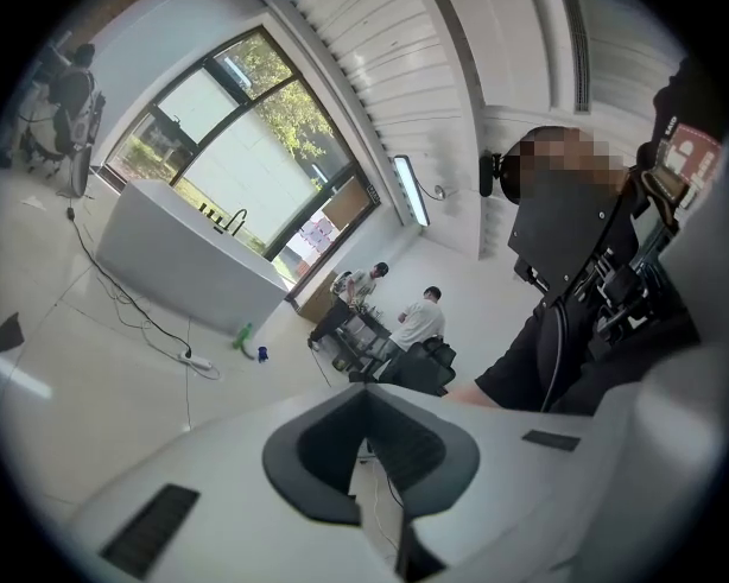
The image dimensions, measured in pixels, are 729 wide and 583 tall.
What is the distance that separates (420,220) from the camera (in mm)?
4176

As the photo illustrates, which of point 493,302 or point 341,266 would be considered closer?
point 493,302

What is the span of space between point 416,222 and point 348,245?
2.511m

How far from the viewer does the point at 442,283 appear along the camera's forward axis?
4.668 m

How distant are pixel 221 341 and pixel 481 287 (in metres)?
5.292

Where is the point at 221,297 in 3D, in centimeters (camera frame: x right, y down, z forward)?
(-156.3, 6.8, 165.9)

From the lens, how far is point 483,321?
12.421 feet

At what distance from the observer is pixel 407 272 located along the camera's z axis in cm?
531.5

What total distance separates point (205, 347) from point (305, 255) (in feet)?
11.968

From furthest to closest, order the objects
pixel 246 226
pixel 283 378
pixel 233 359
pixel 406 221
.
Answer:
1. pixel 406 221
2. pixel 246 226
3. pixel 283 378
4. pixel 233 359

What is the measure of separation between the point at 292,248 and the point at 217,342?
3.239 m

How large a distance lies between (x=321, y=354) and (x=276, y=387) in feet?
7.352

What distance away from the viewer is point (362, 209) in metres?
5.070

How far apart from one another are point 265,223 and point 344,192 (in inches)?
87.45

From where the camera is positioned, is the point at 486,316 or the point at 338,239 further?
the point at 338,239

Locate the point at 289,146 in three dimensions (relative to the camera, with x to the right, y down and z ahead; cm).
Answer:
(-165.1, -313.4, 307.1)

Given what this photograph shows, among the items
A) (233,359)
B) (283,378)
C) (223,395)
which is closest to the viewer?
(223,395)

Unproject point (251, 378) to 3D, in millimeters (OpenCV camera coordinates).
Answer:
(-1199, 917, 1605)

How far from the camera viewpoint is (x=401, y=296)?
5.055 m

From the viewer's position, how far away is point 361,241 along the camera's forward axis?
5.080 metres

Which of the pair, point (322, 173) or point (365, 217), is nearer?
point (322, 173)

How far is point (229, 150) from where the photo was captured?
7.911 feet

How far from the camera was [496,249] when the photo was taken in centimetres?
388.8
